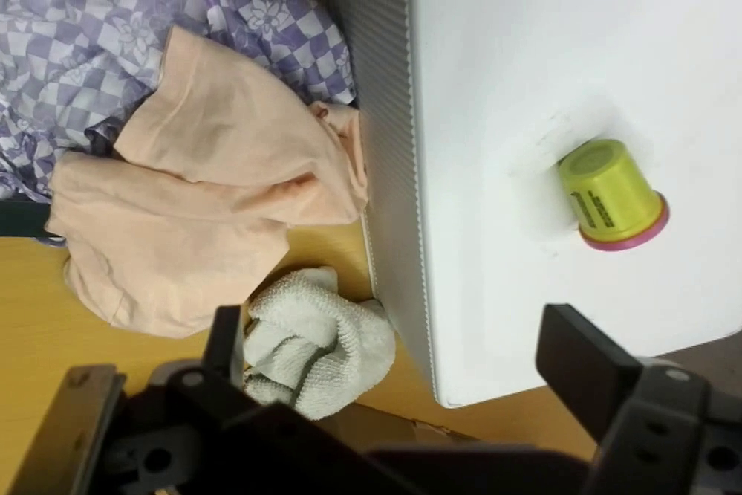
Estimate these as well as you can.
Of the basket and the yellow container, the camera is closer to the yellow container.
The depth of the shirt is 418 millimeters.
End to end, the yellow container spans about 68 millimeters.
